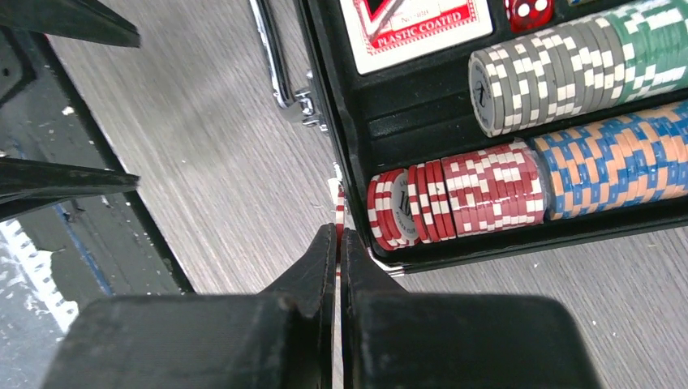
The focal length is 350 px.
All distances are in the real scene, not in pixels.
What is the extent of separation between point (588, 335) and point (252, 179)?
22.0cm

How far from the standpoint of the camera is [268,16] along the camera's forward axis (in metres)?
0.205

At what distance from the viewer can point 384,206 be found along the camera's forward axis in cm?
16.6

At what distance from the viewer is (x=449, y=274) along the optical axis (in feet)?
0.687

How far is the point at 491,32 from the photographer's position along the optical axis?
0.160 metres

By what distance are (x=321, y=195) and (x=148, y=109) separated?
0.136m

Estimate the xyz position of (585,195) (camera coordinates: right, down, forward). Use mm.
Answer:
(99, 0, 144)

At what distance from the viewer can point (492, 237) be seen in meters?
0.169

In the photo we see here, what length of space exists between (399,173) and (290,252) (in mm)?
100

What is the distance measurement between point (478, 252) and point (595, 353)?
104mm

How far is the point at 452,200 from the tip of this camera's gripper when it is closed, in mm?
52

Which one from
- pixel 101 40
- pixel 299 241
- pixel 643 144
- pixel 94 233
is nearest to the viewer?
pixel 643 144

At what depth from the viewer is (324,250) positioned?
0.112 metres

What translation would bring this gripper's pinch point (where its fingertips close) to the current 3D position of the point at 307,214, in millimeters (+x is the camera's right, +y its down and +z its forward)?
(-21, -5, 75)

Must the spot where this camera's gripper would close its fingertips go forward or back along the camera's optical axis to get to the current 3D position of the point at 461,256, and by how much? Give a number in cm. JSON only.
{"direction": "forward", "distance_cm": 2.1}

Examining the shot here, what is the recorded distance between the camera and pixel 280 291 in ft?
0.263

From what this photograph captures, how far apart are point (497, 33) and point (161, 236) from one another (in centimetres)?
25.2

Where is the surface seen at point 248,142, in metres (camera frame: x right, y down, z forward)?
(-0.063, -0.035, 0.226)

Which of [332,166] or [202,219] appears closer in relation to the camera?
[332,166]

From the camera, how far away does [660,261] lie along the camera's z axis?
182 mm

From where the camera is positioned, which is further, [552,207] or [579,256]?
[579,256]

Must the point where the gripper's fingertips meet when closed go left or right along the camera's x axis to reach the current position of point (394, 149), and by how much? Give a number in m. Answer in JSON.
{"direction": "right", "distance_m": 0.030}

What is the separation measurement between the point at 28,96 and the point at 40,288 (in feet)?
0.507

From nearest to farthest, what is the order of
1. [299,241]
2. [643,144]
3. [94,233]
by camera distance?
[643,144] < [299,241] < [94,233]

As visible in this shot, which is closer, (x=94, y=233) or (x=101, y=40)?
(x=101, y=40)

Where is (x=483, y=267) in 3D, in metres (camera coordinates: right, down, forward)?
(0.080, 0.042, 0.204)

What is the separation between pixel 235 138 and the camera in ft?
0.747
